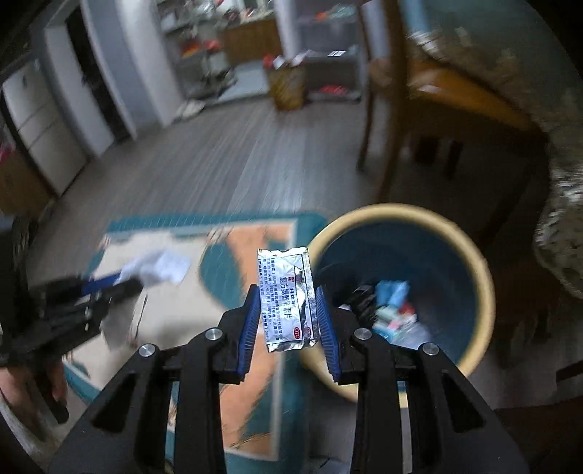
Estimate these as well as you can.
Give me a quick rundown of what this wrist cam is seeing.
Black gripper fingers are holding a small, flat, silvery item with dark markings over a table. A round container with a pale yellow rim and dark blue interior sits to the right with a few items inside, and another robot gripper is at the left. The background is a blurry room with a gray floor and some furniture.
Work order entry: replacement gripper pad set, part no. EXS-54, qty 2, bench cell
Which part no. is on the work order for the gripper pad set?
EXS-54
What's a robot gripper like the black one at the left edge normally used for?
It's used to grasp and move objects.
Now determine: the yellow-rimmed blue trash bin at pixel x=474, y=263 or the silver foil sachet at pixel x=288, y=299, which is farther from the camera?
That's the yellow-rimmed blue trash bin.
